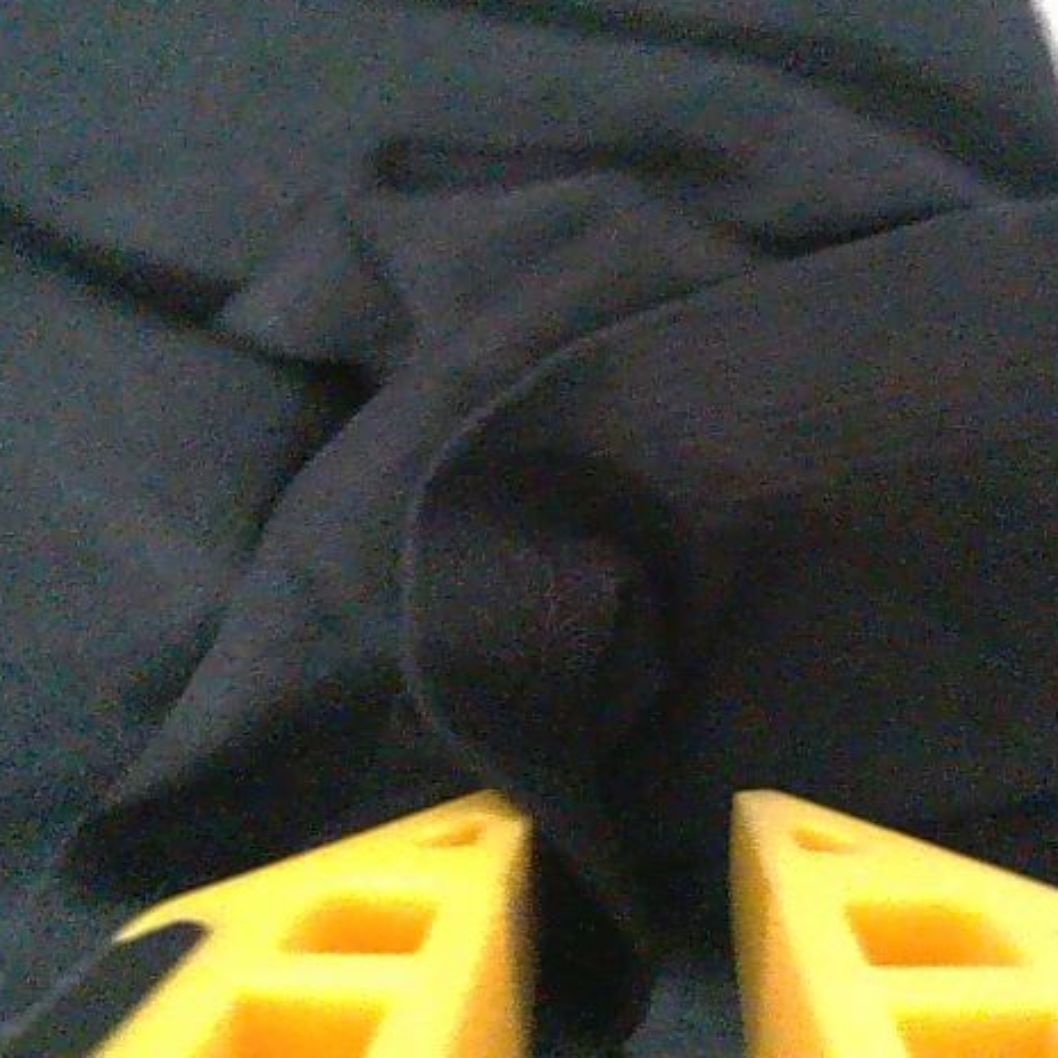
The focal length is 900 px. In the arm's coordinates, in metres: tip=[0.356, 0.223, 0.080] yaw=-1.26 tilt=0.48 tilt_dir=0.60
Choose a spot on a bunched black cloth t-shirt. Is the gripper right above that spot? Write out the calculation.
Bunched black cloth t-shirt: at (861, 490)
Going straight down, the gripper lands at: (666, 766)
Error right in the picture ~ 0.024 m
Error up in the picture ~ 0.036 m
Picture right, in the arm's axes = (cos(yaw), sin(yaw)) = (cos(-1.26), sin(-1.26)) = (0.306, -0.952)
Picture up, in the arm's axes = (-sin(yaw), cos(yaw)) = (0.952, 0.306)
Move = error right * picture right + error up * picture up = 0.024 * (0.306, -0.952) + 0.036 * (0.952, 0.306) = (0.042, -0.012) m
New position = tip + move = (0.356, 0.223) + (0.042, -0.012) = (0.398, 0.211) m
Length of the move = sqrt(0.042**2 + (-0.012)**2) = 0.044 m
Lined up (within 0.02 m)? 0.044 >= 0.02, so no
